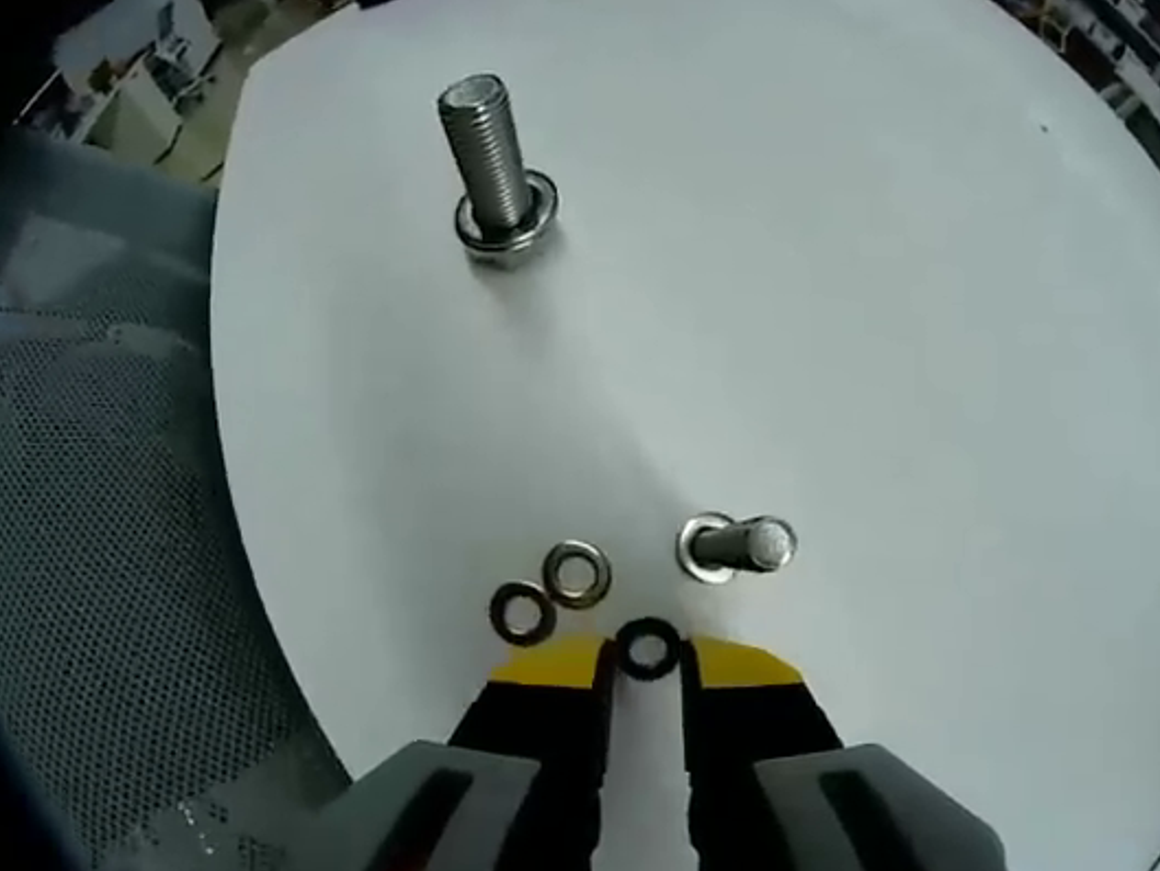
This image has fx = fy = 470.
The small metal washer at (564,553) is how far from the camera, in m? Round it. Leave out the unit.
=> 0.13
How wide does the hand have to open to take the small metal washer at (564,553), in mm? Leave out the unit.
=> 20
